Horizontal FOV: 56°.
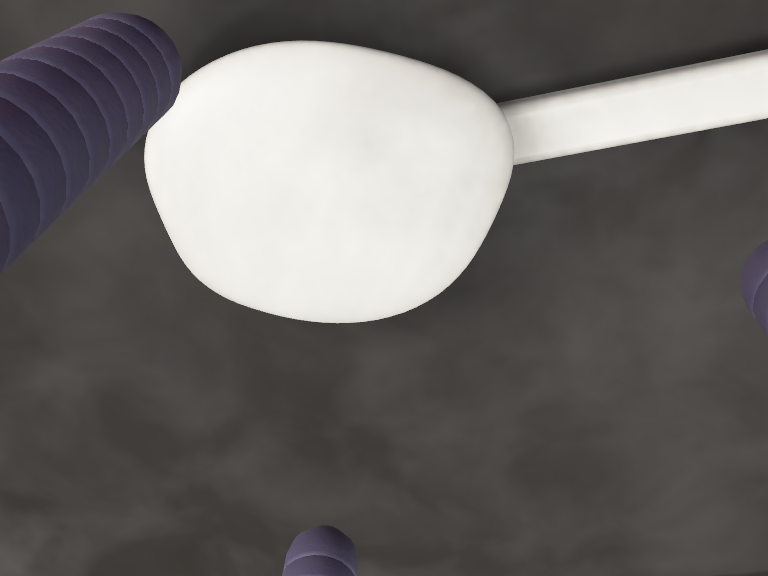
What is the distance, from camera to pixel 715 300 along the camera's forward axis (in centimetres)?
21.0

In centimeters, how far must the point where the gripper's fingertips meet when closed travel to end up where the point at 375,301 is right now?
4.3

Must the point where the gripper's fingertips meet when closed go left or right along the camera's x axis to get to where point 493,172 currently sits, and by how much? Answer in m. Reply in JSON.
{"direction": "right", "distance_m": 0.019}

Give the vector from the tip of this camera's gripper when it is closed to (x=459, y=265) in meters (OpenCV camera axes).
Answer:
(0.013, -0.011, 0.040)

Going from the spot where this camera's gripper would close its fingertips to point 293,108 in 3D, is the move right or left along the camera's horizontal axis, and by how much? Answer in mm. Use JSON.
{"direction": "left", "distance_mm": 25}

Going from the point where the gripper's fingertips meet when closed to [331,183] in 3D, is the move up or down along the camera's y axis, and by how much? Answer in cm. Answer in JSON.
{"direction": "up", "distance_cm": 2.9}

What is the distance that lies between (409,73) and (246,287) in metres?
0.066

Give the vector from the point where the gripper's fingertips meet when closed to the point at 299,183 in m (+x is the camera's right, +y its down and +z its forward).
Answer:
(-0.025, -0.029, 0.022)

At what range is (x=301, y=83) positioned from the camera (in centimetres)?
15.5

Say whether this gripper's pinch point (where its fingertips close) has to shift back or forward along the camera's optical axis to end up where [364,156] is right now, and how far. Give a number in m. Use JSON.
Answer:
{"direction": "forward", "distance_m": 0.019}

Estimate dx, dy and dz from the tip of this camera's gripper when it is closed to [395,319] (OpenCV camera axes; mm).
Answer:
(-2, 4, 78)

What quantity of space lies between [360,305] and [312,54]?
63 millimetres

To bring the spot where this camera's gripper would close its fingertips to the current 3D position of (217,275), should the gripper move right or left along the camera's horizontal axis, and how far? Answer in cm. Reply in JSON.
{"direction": "left", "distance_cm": 4.8}

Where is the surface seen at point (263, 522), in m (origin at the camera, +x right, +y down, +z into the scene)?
(-0.045, 0.088, 0.269)

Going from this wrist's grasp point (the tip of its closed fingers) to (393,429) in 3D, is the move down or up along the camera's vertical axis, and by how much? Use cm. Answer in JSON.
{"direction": "down", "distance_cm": 4.2}

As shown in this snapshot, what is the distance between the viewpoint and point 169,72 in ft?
0.350

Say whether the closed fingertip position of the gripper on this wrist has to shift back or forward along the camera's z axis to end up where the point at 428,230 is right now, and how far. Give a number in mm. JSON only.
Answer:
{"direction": "forward", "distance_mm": 31}

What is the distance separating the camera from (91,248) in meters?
0.211

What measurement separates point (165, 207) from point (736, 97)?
0.455ft

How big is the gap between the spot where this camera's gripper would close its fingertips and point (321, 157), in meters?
0.044
